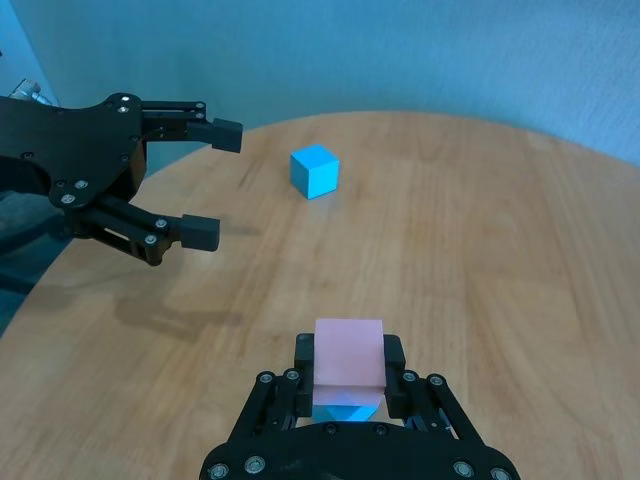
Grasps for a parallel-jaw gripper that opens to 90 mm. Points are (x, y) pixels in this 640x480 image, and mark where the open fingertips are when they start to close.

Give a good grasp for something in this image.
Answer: [[274, 182], [352, 177]]

